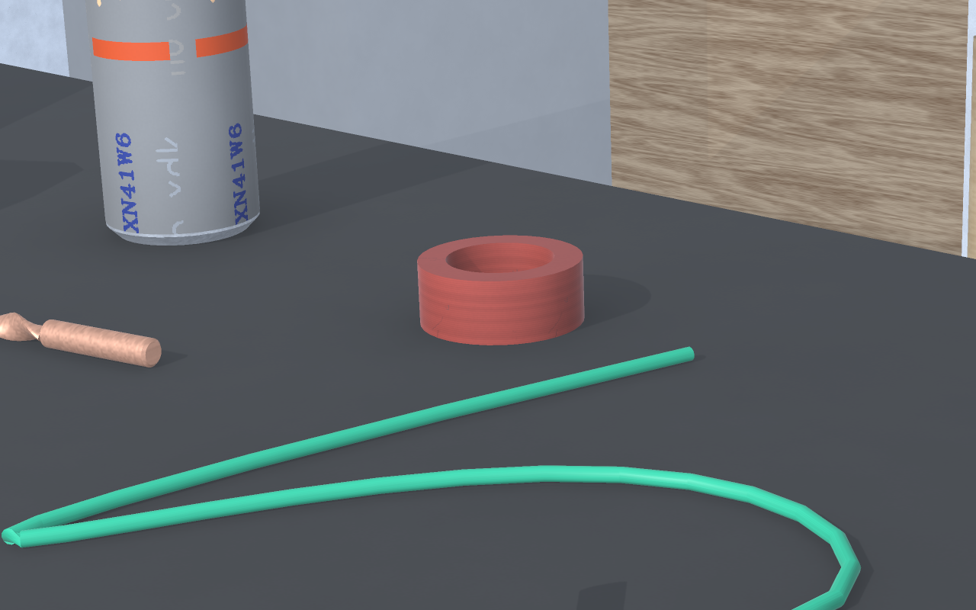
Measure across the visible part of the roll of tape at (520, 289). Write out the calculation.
True span ≈ 4.8 cm
Opposite edges: (418, 292), (583, 288)
Span in the image = √((583 − 418)² + (292 − 288)²) = 165 px
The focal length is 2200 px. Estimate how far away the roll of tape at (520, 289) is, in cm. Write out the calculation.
Depth = focal length × true span ÷ span in the image = 2200 × 4.8 ÷ 165 = 64.0 cm
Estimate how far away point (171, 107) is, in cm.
72.4
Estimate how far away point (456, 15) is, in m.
3.275
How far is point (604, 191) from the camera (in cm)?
79.1
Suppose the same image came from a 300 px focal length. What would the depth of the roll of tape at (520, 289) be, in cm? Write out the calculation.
Depth = focal length × true span ÷ span in the image = 300 × 4.8 ÷ 165 = 8.7 cm
